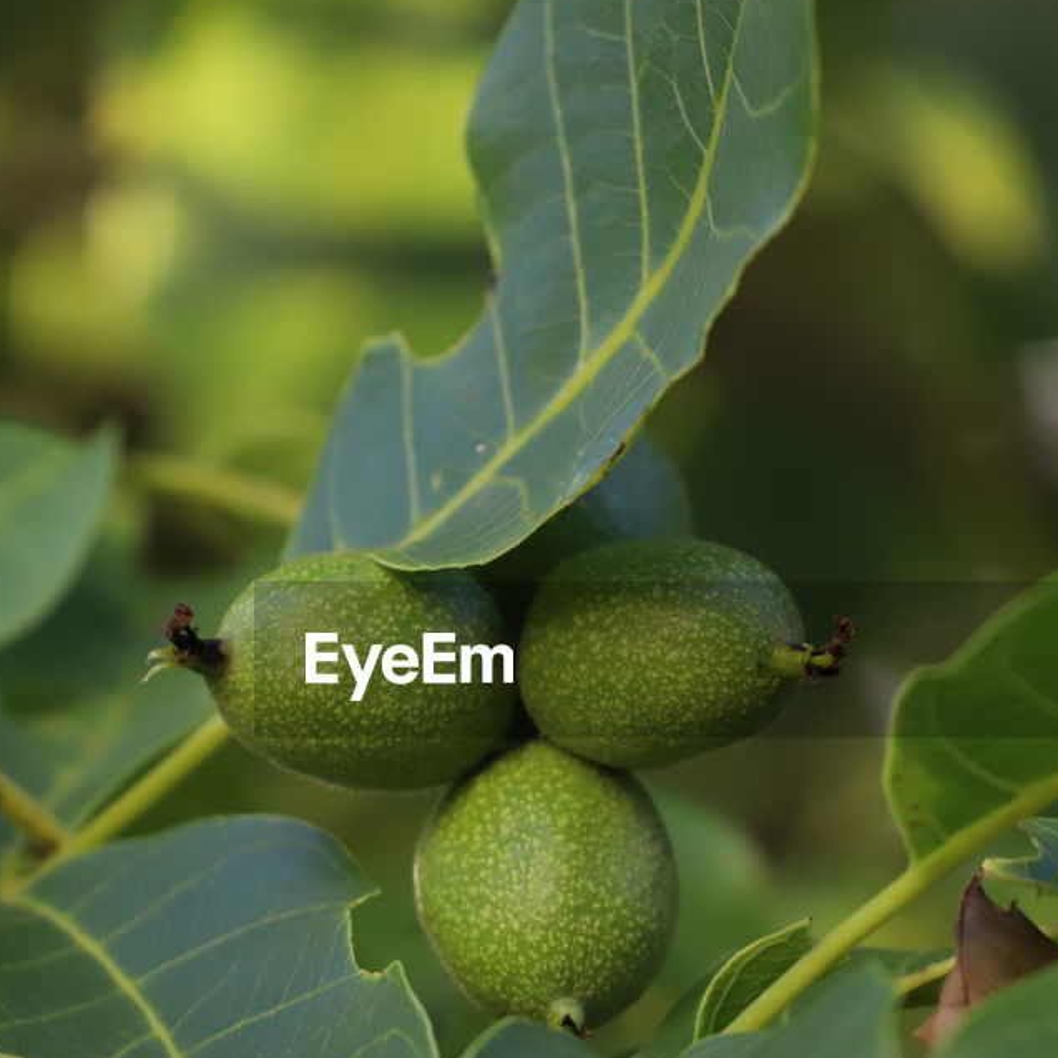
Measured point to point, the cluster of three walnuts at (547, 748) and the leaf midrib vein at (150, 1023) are 6 cm apart.
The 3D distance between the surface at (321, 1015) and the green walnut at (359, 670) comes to 4 cm.
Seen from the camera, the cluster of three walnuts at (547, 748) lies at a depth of 35 cm.
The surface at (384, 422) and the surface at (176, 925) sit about 7 cm from each other.
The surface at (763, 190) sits 31 cm from the camera.
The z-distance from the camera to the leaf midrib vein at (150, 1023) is 34 cm.
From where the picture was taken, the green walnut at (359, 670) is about 34 cm away.
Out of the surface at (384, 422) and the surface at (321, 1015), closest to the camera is the surface at (321, 1015).
